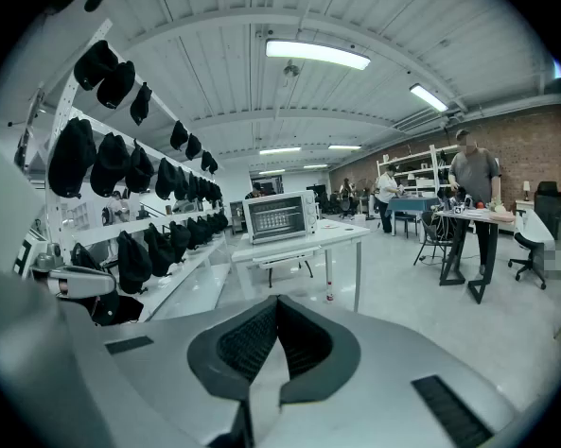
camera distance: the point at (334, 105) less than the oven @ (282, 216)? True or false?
False
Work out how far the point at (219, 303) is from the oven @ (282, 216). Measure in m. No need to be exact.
Just about 1.31 m.
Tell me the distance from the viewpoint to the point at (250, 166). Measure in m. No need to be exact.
I'd estimate 4.94 m.
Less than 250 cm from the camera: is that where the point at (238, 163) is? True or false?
False
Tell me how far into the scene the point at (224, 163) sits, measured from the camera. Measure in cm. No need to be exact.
It's roughly 478 cm from the lens.
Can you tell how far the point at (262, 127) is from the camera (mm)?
Looks like 3100 mm.
